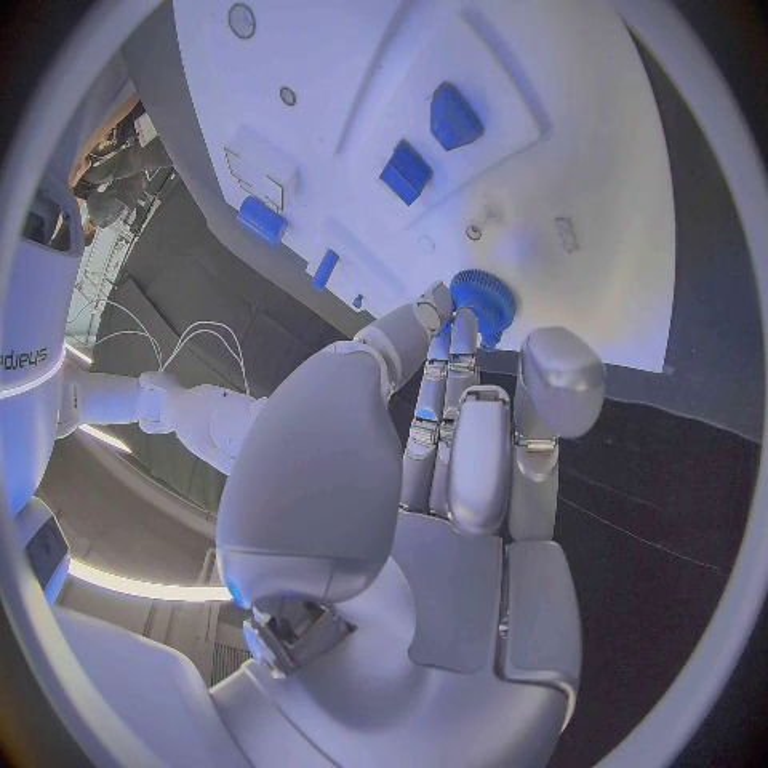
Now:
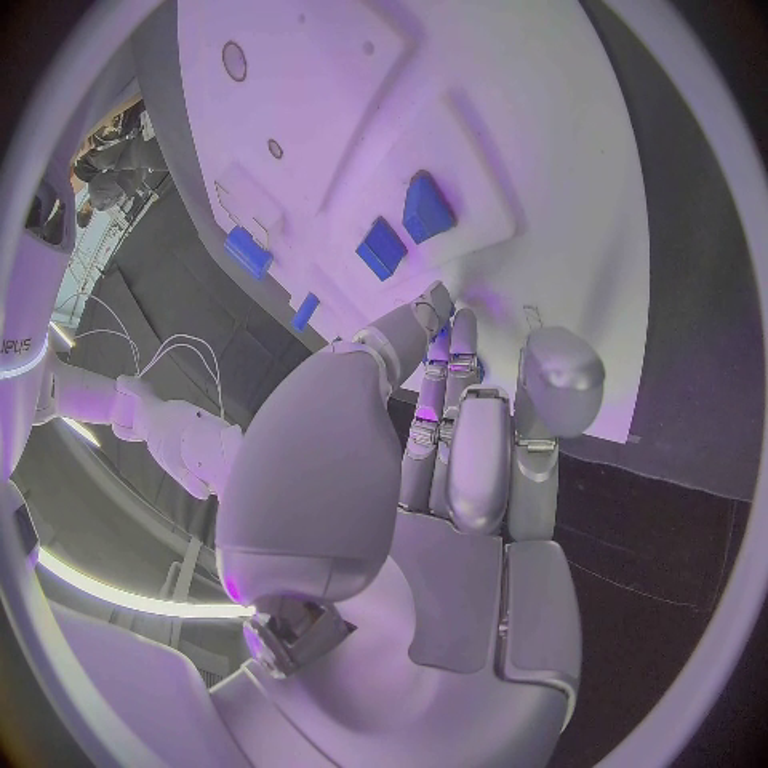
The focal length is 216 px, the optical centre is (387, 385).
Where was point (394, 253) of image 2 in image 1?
[419, 174]
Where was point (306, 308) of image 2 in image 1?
[324, 268]
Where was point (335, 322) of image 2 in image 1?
[355, 277]
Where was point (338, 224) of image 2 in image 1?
[357, 162]
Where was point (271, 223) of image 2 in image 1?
[285, 178]
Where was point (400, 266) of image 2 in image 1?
[426, 189]
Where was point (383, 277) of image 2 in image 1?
[409, 201]
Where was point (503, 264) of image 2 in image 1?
[531, 174]
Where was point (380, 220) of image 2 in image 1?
[402, 143]
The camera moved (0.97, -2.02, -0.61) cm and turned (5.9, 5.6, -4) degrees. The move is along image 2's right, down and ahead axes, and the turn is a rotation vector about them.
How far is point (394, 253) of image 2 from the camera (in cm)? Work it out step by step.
Match in image 1: (419, 174)
Lens distortion: too large to triangulate
Estimated depth ≈ 10.7 cm
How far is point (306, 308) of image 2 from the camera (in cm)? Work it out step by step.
Match in image 1: (324, 268)
Lens distortion: too large to triangulate
Estimated depth ≈ 22.3 cm
